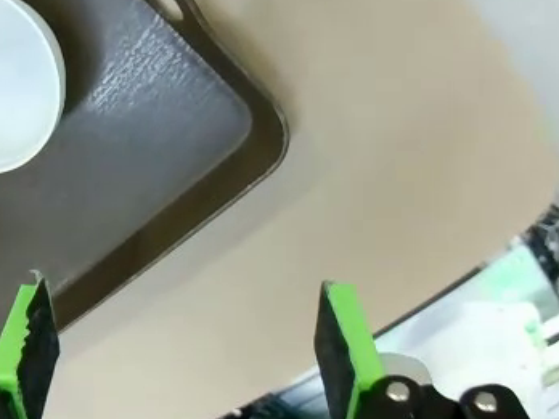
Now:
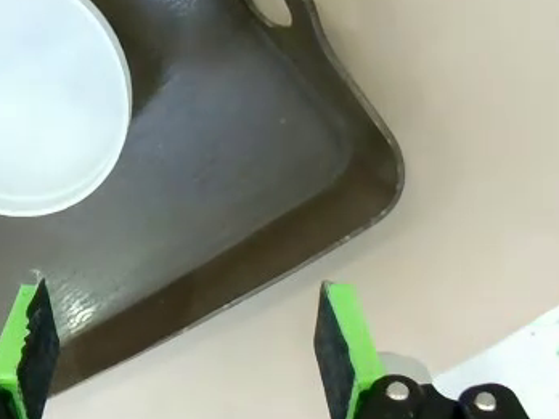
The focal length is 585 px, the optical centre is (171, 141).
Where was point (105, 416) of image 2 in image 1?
[87, 378]
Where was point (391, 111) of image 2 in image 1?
[282, 83]
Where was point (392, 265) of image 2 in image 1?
[309, 221]
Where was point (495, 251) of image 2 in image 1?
[403, 205]
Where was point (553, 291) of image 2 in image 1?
[472, 245]
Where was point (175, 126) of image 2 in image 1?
[112, 106]
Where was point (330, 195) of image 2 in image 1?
[240, 156]
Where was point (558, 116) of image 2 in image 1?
[437, 77]
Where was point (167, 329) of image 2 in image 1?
[122, 281]
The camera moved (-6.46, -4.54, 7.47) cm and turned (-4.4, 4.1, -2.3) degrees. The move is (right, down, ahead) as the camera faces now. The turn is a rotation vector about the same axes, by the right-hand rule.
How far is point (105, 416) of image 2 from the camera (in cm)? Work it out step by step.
Match in image 1: (87, 378)
Lens distortion: too large to triangulate
Depth ≈ 41.3 cm
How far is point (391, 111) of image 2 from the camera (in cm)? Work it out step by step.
Match in image 1: (282, 83)
Lens distortion: too large to triangulate
Depth ≈ 27.7 cm
